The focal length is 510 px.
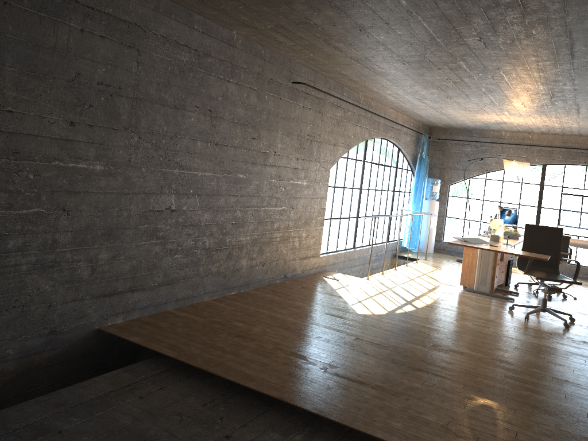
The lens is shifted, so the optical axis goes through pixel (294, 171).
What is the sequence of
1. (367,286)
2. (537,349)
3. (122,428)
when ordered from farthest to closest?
(367,286)
(537,349)
(122,428)

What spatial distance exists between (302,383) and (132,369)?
43.0 inches

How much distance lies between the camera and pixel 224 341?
3712mm

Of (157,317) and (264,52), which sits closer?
(157,317)

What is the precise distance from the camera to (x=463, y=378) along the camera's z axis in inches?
140

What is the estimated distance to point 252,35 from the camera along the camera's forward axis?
4.76 metres

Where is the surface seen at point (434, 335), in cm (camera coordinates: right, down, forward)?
(125, 146, 451)

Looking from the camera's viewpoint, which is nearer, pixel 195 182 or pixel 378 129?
pixel 195 182

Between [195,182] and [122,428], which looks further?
[195,182]

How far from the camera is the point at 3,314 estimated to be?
3.08 metres

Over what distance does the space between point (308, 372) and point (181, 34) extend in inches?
108

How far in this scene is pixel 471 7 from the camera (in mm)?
3356

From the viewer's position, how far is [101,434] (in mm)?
2470

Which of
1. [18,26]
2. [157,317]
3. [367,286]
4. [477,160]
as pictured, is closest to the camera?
[18,26]

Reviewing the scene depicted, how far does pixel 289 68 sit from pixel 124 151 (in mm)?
2404

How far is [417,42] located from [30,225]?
328 centimetres

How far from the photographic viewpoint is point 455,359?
12.9 ft

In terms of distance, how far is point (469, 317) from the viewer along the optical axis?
5.29 m

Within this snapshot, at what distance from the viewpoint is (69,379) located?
353 centimetres

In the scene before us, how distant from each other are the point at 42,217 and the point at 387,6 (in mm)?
2690

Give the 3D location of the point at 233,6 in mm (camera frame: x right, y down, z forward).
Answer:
(-470, -1278, 3935)

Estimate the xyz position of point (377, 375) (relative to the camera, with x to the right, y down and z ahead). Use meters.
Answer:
(0.56, 1.38, 3.41)

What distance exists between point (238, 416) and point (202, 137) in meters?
2.39
